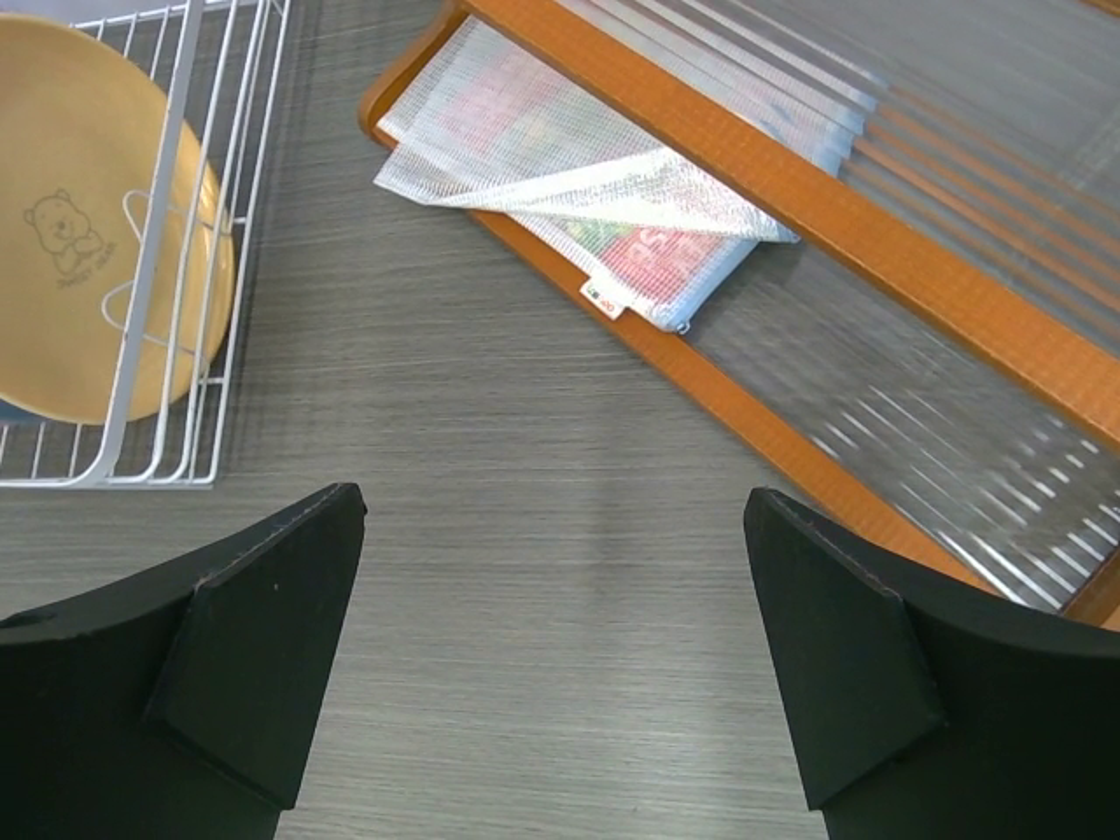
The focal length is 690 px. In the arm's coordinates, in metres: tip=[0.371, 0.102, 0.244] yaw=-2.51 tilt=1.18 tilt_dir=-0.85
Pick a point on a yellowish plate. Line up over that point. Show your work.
Yellowish plate: pixel (83, 112)
Spot straight below the gripper: (650, 575)
Gap right in the image ≈ -0.282 m
Gap up in the image ≈ 0.234 m
Image right, in the arm's axes = (cos(yaw), sin(yaw)) = (cos(-2.51), sin(-2.51)) = (-0.807, -0.590)
Image up, in the arm's axes = (-sin(yaw), cos(yaw)) = (0.590, -0.807)
Move = gap right * image right + gap up * image up = -0.282 * (-0.807, -0.590) + 0.234 * (0.590, -0.807) = (0.366, -0.022) m
Target = tip + move = (0.371, 0.102) + (0.366, -0.022) = (0.737, 0.080) m
Distance to move = sqrt(0.366^2 + (-0.022)^2) = 0.367 m
Lined up before moving (within 0.02 m)? 0.367 >= 0.02, so no
